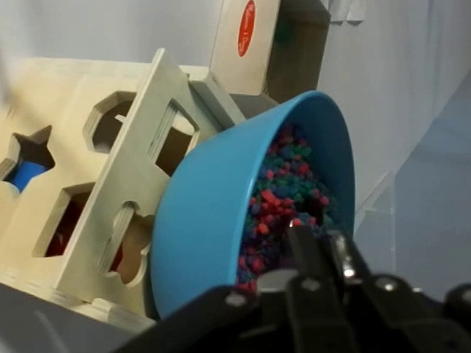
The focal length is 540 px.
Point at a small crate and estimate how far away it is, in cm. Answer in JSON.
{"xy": [105, 121], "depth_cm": 30.9}
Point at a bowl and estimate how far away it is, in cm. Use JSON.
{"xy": [206, 196], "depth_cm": 23.5}
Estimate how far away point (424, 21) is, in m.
1.215
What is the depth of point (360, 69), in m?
0.906
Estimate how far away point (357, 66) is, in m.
0.889
